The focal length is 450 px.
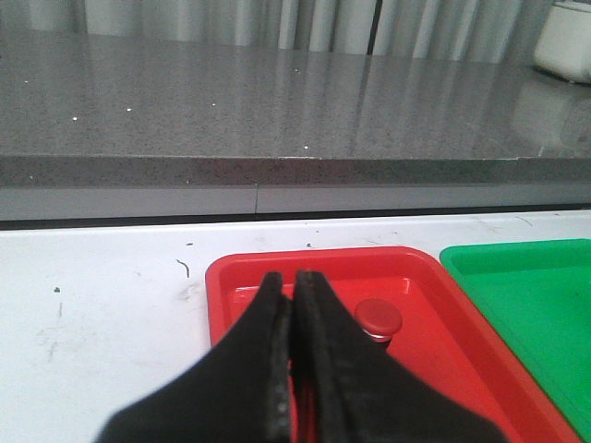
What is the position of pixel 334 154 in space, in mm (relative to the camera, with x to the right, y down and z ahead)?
(51, -61, 596)

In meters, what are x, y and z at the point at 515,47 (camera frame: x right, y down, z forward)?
(0.629, -0.440, 1.310)

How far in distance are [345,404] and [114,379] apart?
0.367m

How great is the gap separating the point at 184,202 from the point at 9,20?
73.7 cm

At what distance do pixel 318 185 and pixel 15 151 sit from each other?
35.7 cm

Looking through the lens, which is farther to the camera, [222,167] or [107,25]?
[107,25]

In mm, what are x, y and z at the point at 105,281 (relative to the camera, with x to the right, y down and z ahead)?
(-199, 85, 476)

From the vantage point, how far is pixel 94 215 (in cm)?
56.1

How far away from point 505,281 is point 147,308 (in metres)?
0.411

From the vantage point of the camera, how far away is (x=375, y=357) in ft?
0.259

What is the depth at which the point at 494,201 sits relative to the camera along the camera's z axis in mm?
699

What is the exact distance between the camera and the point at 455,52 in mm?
1276

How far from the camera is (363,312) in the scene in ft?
1.195

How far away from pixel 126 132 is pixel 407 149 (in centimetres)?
38.0

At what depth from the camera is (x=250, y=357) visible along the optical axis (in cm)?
7.8

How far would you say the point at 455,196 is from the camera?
0.675m

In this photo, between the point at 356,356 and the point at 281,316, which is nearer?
the point at 356,356

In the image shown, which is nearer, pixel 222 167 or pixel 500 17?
pixel 222 167

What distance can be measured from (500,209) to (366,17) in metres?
0.693

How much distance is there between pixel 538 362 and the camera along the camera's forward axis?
436mm

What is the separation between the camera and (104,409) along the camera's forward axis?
0.352 meters

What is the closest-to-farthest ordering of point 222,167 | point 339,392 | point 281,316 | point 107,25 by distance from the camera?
point 339,392 < point 281,316 < point 222,167 < point 107,25

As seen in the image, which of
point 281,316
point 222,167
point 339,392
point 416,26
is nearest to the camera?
point 339,392
